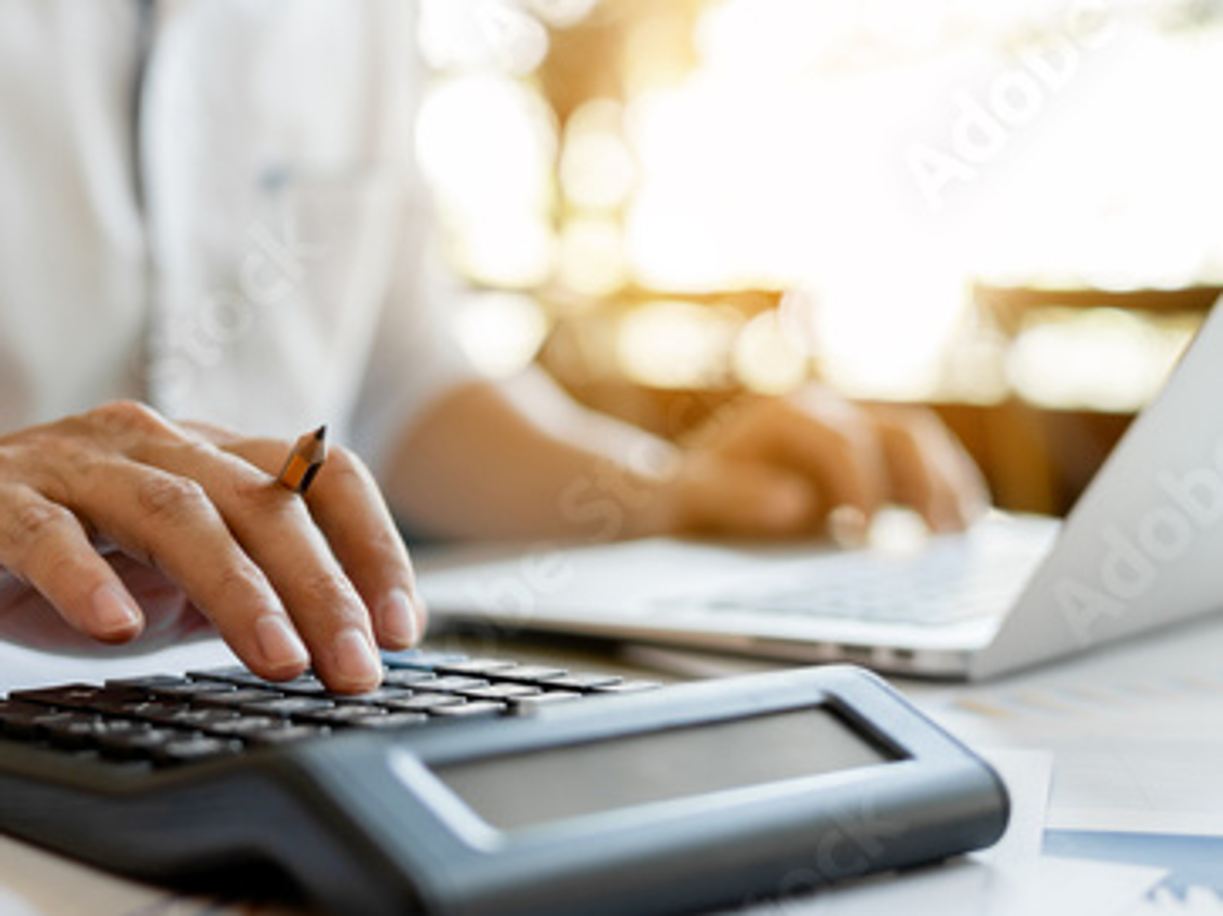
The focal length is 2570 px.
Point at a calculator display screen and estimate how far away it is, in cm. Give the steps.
Position in the image: (657, 765)
Opposite edges: (451, 789), (893, 752)
Apparent size = √((893 − 451)² + (789 − 752)²) = 444 px
Actual size ≈ 7.9 cm
Depth = focal length × actual size / apparent size = 2570 × 7.9 / 444 = 45.7 cm
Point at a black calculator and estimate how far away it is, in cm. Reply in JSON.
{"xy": [464, 785], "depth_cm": 43.2}
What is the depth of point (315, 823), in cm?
41.8
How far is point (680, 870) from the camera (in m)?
0.427
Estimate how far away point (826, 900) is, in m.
0.448
